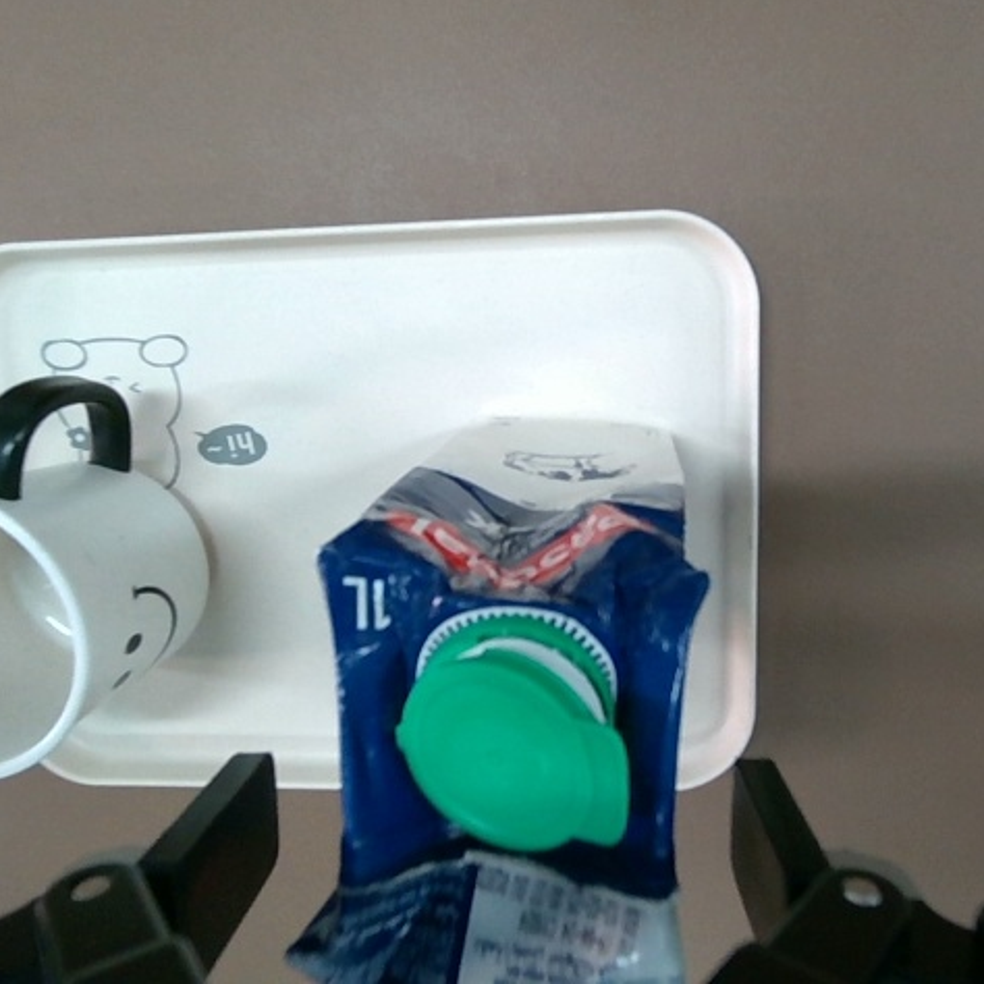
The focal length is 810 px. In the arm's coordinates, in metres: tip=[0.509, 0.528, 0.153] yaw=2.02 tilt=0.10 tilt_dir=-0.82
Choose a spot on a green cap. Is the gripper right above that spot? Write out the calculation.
Green cap: at (503, 744)
Going straight down, the gripper lands at: (512, 781)
Error right in the picture ≈ 0.006 m
Error up in the picture ≈ 0.030 m
Picture right, in the arm's axes = (cos(yaw), sin(yaw)) = (cos(2.02), sin(2.02)) = (-0.434, 0.901)
Picture up, in the arm's axes = (-sin(yaw), cos(yaw)) = (-0.901, -0.434)
Move = error right · picture right + error up · picture up = 0.006 · (-0.434, 0.901) + 0.030 · (-0.901, -0.434) = (-0.030, -0.008) m
Target = tip + move = (0.509, 0.528) + (-0.030, -0.008) = (0.479, 0.520) m
Distance to move = √((-0.030)² + (-0.008)²) = 0.031 m
Lined up (within 0.02 m)? 0.031 ≥ 0.02, so no
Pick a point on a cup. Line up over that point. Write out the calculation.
Cup: at (32, 547)
Going straight down, the gripper lands at: (512, 781)
Error right in the picture ≈ -0.155 m
Error up in the picture ≈ 0.034 m
Picture right, in the arm's axes = (cos(yaw), sin(yaw)) = (cos(2.02), sin(2.02)) = (-0.434, 0.901)
Picture up, in the arm's axes = (-sin(yaw), cos(yaw)) = (-0.901, -0.434)
Move = error right · picture right + error up · picture up = -0.155 · (-0.434, 0.901) + 0.034 · (-0.901, -0.434) = (0.037, -0.154) m
Target = tip + move = (0.509, 0.528) + (0.037, -0.154) = (0.546, 0.374) m
Distance to move = √(0.037² + (-0.154)²) = 0.158 m
Lined up before the move (within 0.02 m)? 0.158 ≥ 0.02, so no
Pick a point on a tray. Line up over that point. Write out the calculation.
Tray: at (291, 366)
Going straight down, the gripper lands at: (512, 781)
Error right in the picture ≈ -0.107 m
Error up in the picture ≈ 0.086 m
Picture right, in the arm's axes = (cos(yaw), sin(yaw)) = (cos(2.02), sin(2.02)) = (-0.434, 0.901)
Picture up, in the arm's axes = (-sin(yaw), cos(yaw)) = (-0.901, -0.434)
Move = error right · picture right + error up · picture up = -0.107 · (-0.434, 0.901) + 0.086 · (-0.901, -0.434) = (-0.031, -0.134) m
Target = tip + move = (0.509, 0.528) + (-0.031, -0.134) = (0.478, 0.394) m
Distance to move = √((-0.031)² + (-0.134)²) = 0.138 m
Lined up before the move (within 0.02 m)? 0.138 ≥ 0.02, so no
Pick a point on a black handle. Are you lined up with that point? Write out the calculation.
Black handle: at (17, 412)
Going straight down, the gripper lands at: (512, 781)
Error right in the picture ≈ -0.171 m
Error up in the picture ≈ 0.073 m
Picture right, in the arm's axes = (cos(yaw), sin(yaw)) = (cos(2.02), sin(2.02)) = (-0.434, 0.901)
Picture up, in the arm's axes = (-sin(yaw), cos(yaw)) = (-0.901, -0.434)
Move = error right · picture right + error up · picture up = -0.171 · (-0.434, 0.901) + 0.073 · (-0.901, -0.434) = (0.008, -0.186) m
Target = tip + move = (0.509, 0.528) + (0.008, -0.186) = (0.517, 0.342) m
Distance to move = √(0.008² + (-0.186)²) = 0.186 m
Lined up (within 0.02 m)? 0.186 ≥ 0.02, so no
